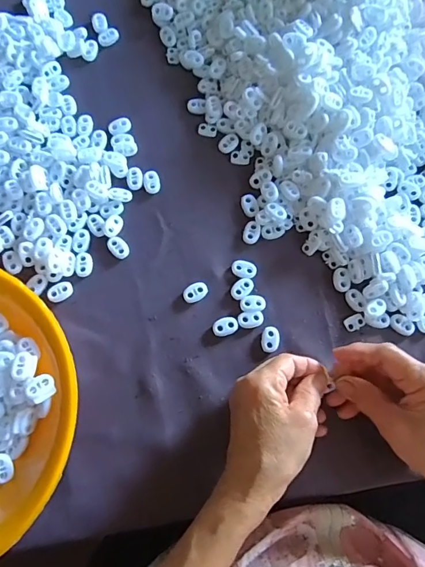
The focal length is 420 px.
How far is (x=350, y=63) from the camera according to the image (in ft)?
1.320

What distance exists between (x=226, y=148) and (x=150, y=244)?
0.124m

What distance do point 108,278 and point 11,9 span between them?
322 millimetres

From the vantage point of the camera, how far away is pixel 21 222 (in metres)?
0.396

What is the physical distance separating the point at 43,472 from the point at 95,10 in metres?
0.461

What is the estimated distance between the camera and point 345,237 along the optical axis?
1.272 ft

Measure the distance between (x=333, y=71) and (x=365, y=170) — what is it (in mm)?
99

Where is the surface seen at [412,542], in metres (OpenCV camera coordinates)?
(0.177, 0.230, 0.378)

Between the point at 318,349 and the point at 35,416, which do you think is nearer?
the point at 35,416

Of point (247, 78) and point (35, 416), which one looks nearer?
point (35, 416)

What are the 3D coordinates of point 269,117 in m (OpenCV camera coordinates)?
(0.055, -0.162, 0.414)

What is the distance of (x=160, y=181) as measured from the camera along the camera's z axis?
1.353 feet

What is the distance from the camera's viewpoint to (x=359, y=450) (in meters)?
0.351

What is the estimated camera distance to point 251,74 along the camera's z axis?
416 millimetres

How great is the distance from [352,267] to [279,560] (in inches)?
9.80

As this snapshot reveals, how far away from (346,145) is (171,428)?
298 millimetres

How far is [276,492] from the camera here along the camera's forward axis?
0.949 feet

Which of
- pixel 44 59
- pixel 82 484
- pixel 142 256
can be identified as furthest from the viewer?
pixel 44 59

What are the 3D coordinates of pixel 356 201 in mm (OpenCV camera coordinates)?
(133, -76, 392)

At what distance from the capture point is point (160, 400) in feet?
1.195

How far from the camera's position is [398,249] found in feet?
1.269

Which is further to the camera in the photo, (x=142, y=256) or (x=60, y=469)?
(x=142, y=256)

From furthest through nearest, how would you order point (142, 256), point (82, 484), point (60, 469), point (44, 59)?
point (44, 59), point (142, 256), point (82, 484), point (60, 469)
